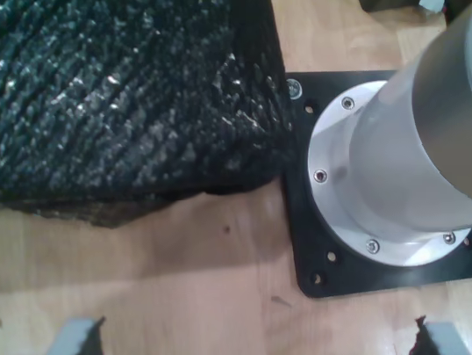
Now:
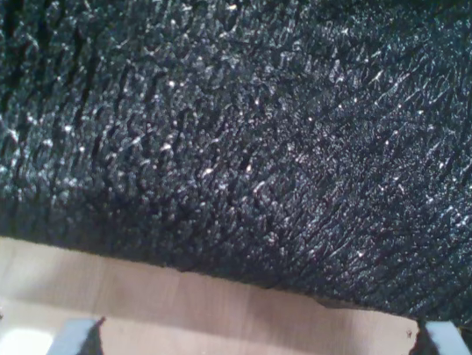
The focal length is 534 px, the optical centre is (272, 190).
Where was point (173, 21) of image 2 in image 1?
out of view
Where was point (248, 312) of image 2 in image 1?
[28, 262]
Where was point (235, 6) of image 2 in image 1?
out of view
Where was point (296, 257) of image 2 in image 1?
out of view
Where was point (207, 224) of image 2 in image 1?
out of view
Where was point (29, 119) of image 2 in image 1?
out of view
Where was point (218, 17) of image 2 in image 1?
out of view
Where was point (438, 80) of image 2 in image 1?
out of view
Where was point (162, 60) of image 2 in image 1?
out of view
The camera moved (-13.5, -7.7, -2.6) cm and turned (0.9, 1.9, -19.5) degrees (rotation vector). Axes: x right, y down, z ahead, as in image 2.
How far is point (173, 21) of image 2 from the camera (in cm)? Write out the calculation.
Match in image 1: out of view, so can't triangulate
Depth ≈ 22.5 cm
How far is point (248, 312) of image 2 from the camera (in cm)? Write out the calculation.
Match in image 1: (28, 262)
Lens distortion: small
With the camera's turn undone = (28, 262) rotated by (-0.9, -1.9, 19.5) degrees = (-5, 181)
Parallax in x = -5 − 248 = -253 px
Pixels from centre = -5 − 272 = -277 px
Depth = (focal length × move right − pixels from centre × move ahead) ÷ parallax = (534 × (-13.5) − (-277) × (-2.6)) ÷ (-253) = (-7209 − 720.2) ÷ (-253) = -7929.2 ÷ (-253) = 31.3 cm
